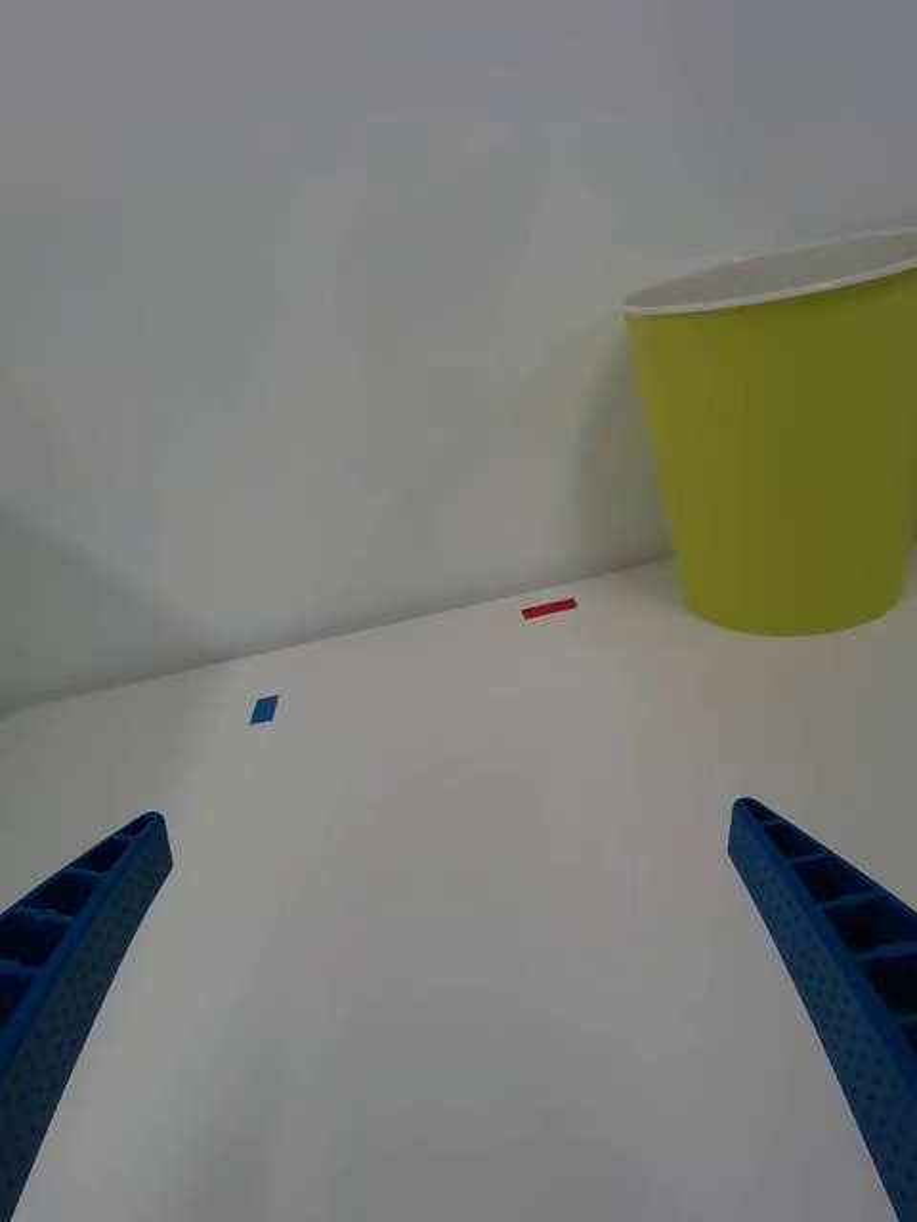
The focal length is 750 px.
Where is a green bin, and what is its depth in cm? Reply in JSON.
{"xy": [791, 461], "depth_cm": 45.4}
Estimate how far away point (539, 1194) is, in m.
0.26
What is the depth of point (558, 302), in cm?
57.2
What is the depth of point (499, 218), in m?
0.54
